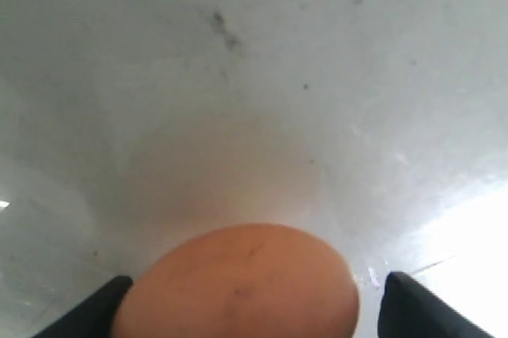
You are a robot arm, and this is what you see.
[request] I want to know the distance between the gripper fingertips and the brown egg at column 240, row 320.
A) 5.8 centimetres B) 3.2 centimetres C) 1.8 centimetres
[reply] B) 3.2 centimetres
